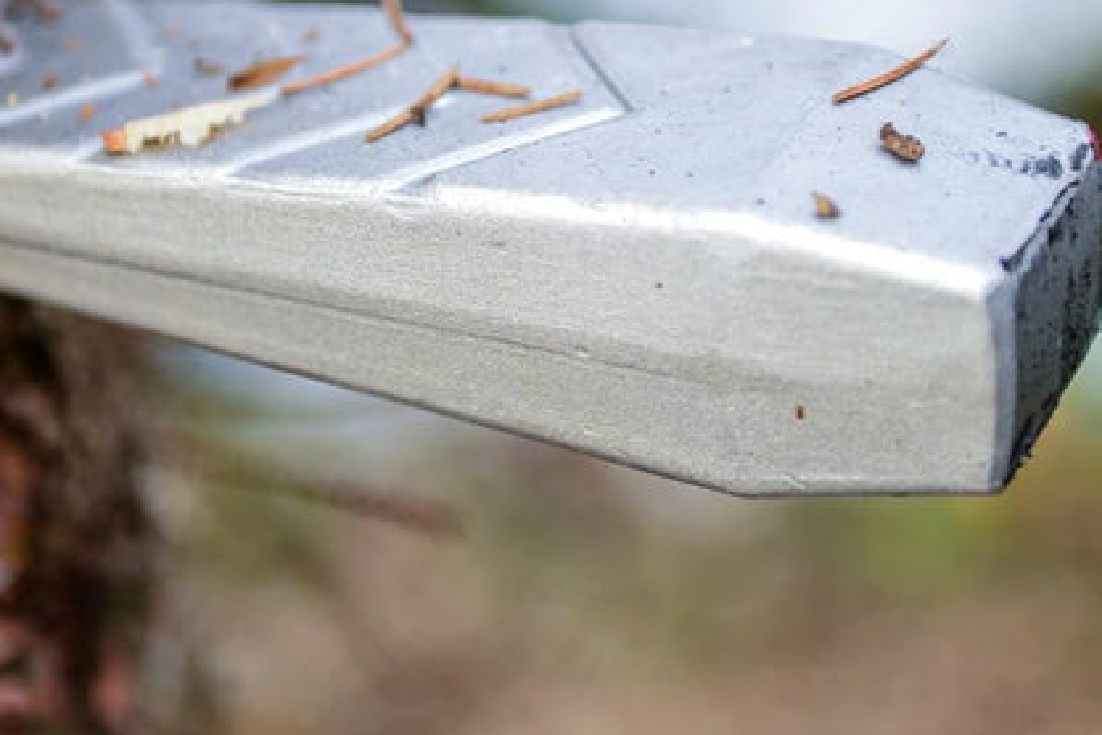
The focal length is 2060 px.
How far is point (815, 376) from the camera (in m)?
0.182
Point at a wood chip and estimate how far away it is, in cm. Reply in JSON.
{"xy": [183, 125], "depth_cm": 21.3}
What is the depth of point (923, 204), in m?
0.181
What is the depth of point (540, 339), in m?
0.194
